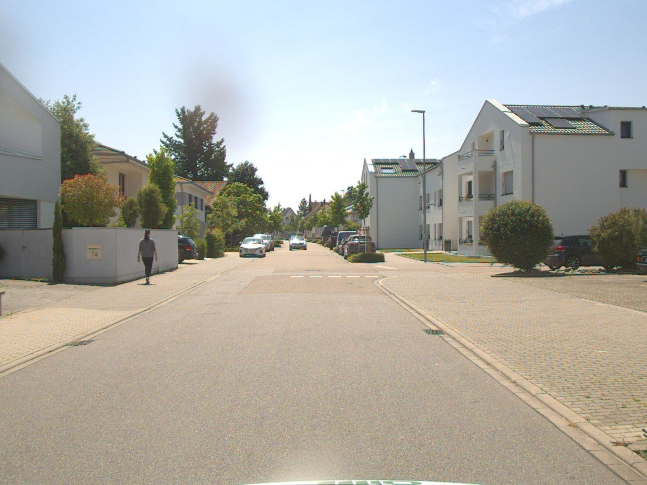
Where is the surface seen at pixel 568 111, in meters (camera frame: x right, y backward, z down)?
(16.43, -43.44, -8.38)

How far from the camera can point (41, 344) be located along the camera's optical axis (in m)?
10.0

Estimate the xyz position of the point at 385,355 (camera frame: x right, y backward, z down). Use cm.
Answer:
(81, -860, 142)

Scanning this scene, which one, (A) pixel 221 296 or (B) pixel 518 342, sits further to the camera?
(A) pixel 221 296

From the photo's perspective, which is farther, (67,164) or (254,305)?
(67,164)

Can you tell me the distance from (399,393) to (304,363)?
1.88 m

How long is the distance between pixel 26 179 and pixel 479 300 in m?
17.8

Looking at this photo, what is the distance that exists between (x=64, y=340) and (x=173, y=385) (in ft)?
13.9

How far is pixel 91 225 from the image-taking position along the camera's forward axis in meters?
24.7

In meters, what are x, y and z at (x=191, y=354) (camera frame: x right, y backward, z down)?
(-1.77, -8.80, 1.44)

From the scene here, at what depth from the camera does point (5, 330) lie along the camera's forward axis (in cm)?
1129

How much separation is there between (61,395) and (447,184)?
169 feet

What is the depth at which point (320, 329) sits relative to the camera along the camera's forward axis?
1091 cm

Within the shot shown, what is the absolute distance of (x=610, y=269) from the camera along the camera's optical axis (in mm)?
24344

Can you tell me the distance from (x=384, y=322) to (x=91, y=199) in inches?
650

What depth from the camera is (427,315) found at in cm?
1269

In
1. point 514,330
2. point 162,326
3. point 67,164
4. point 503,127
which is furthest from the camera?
point 503,127

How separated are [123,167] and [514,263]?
26.9 m

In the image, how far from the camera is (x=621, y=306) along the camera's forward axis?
13.0m

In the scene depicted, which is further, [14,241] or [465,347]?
[14,241]

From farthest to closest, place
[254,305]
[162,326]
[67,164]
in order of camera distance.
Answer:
[67,164]
[254,305]
[162,326]

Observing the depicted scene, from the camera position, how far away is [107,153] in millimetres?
37515

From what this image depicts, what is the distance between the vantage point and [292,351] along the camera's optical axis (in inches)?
347
